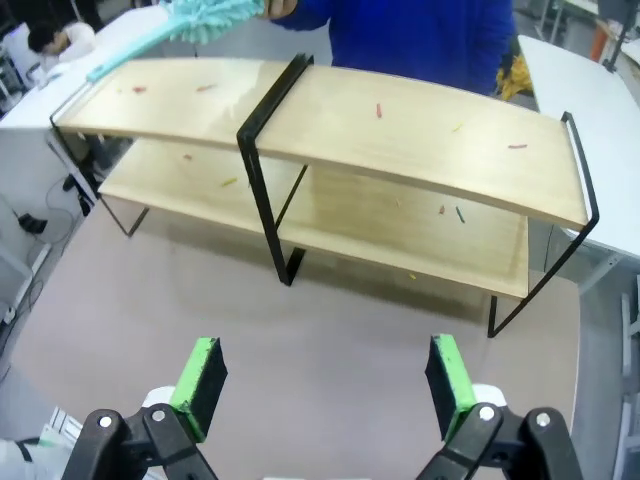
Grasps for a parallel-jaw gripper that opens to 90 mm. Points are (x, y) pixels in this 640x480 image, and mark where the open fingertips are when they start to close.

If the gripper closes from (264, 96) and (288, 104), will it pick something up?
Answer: Yes

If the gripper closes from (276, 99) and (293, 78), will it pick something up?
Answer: No

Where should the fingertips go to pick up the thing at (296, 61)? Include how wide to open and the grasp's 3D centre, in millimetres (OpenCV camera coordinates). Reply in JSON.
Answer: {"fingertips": [[256, 101], [294, 102]], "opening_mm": 52, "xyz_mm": [-59, -190, 445]}

